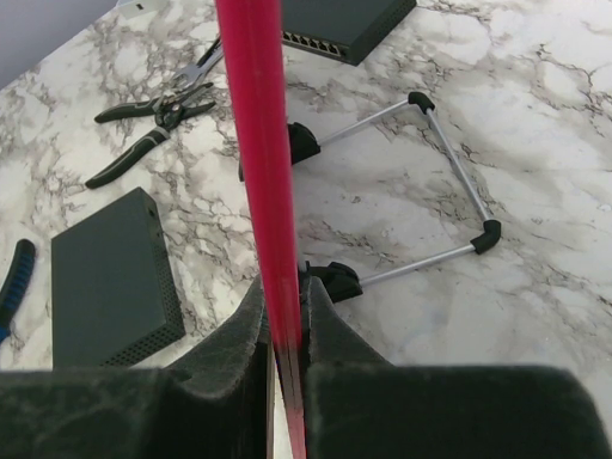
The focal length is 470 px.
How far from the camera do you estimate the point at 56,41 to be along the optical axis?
2.618 ft

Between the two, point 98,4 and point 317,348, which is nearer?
point 317,348

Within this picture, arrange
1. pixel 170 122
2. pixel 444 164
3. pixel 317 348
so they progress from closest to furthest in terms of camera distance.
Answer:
pixel 317 348 < pixel 444 164 < pixel 170 122

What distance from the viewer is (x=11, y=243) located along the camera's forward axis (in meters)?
0.511

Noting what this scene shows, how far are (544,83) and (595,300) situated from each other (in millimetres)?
187

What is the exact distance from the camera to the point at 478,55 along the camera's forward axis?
40.6 cm

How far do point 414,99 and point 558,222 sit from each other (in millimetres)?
164

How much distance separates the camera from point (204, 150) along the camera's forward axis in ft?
1.555

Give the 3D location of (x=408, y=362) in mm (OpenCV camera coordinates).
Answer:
(62, 81, 284)

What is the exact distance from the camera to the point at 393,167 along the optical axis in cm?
37.2

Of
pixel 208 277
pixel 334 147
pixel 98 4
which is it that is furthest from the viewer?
pixel 98 4

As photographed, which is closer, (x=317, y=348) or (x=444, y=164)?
(x=317, y=348)

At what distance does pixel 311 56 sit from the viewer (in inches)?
19.50

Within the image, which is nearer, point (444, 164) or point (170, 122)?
point (444, 164)

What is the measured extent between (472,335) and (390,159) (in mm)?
159

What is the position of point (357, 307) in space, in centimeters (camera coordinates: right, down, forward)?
(3.5, 5.3, 31.7)

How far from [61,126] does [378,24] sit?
42.9 centimetres

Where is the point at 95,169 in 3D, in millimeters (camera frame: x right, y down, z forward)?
(-237, -68, 528)

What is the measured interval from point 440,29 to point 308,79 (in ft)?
0.446

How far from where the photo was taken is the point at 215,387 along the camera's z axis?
66mm

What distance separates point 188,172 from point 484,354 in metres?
0.320

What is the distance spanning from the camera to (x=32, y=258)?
18.64 inches

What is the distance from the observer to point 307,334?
0.334 ft
